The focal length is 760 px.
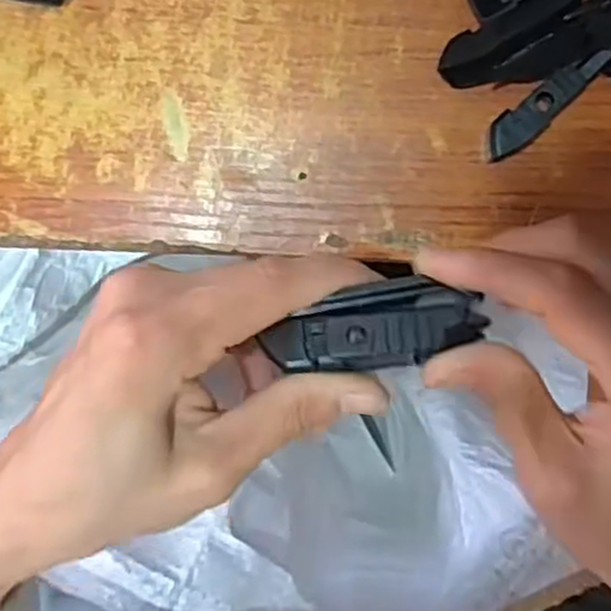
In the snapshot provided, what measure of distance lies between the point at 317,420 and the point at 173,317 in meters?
0.052

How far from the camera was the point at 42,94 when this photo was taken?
1.021 feet

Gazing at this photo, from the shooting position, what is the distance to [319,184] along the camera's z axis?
0.310 meters

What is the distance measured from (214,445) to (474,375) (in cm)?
7.5

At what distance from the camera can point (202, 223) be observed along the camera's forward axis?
12.28 inches

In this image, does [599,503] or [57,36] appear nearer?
[599,503]

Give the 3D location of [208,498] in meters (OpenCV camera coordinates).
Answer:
(-0.026, 0.051, 0.227)

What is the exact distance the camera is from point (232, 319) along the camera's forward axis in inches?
8.56

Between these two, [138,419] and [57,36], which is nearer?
[138,419]

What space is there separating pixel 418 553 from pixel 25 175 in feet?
0.834

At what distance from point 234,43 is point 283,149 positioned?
0.048 meters

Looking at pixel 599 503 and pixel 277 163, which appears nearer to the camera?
pixel 599 503

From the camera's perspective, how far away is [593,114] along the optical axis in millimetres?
298

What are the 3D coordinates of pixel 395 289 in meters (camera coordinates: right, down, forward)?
(0.027, -0.006, 0.226)

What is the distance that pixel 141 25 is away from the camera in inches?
12.04

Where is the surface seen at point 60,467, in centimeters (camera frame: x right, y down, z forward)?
(-6.5, 4.1, 22.5)

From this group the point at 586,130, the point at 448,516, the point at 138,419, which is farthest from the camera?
the point at 448,516

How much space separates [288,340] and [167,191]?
11.2 centimetres

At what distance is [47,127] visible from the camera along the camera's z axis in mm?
312

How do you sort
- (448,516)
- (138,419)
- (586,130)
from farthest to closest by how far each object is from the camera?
(448,516), (586,130), (138,419)

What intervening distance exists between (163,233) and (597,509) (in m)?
0.187

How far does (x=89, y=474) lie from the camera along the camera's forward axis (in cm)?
22.3

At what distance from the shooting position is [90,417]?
0.218m
